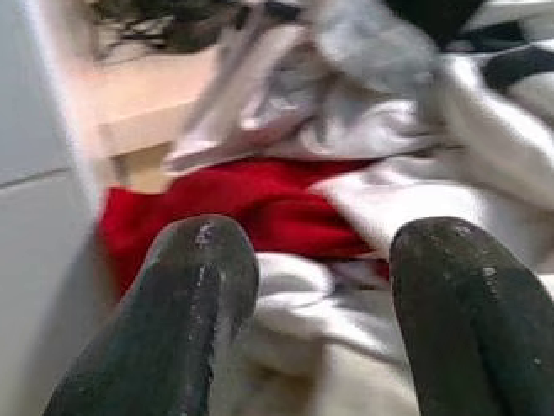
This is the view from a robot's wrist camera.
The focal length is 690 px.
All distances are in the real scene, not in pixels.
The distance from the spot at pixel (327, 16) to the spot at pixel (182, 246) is 27.2 cm.
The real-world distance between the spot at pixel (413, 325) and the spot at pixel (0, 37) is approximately 28.5 cm.
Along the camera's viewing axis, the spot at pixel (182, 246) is 8.7 cm out.
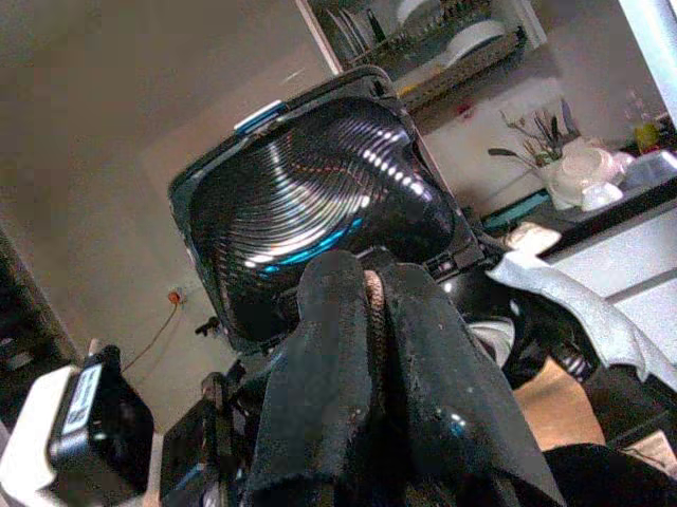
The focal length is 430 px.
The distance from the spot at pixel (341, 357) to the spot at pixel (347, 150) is 71.6 cm.
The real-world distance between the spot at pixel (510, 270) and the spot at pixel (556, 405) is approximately 20.6 cm.
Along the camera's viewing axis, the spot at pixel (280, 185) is 78.4 cm out.
